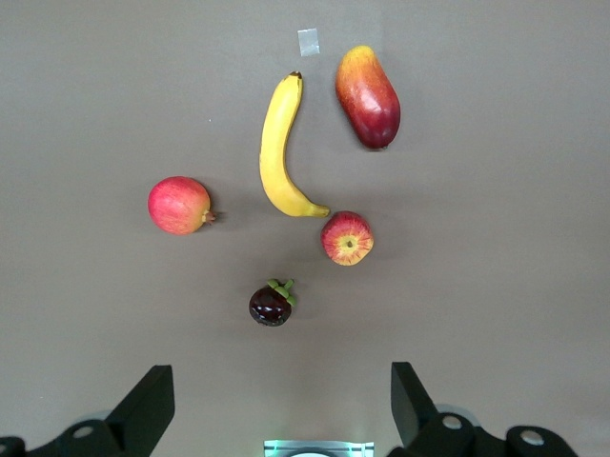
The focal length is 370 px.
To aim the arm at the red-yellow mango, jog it 8 cm right and 19 cm up.
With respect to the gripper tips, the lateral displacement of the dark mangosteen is 4 cm left.
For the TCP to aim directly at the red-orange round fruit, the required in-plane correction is 15 cm left and 7 cm up.
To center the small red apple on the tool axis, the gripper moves 6 cm right and 3 cm up.
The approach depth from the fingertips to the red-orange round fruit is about 30 cm.
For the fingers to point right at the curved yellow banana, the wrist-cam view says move up.
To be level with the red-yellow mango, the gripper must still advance 28 cm.
